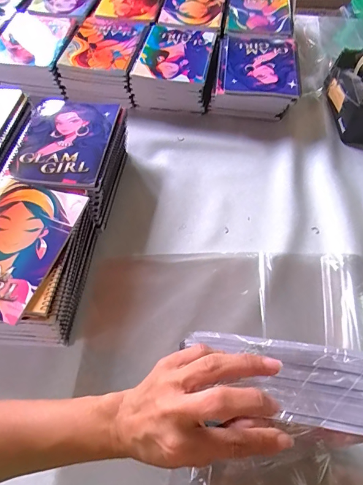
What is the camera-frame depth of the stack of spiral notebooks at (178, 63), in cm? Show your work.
Edge pixels: (131, 68), (209, 68)
Actual span across the view ≈ 17.8 cm
Span in the image = 209 − 131 = 78 px
Focal length ≈ 340 px
Depth = focal length × actual span ÷ span in the image = 340 × 17.8 ÷ 78 = 77.6 cm
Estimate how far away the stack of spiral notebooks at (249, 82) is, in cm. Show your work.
Edge pixels: (211, 91), (300, 91)
Actual span across the view ≈ 19.5 cm
Span in the image = 300 − 211 = 89 px
Depth = focal length × actual span ÷ span in the image = 340 × 19.5 ÷ 89 = 74.5 cm
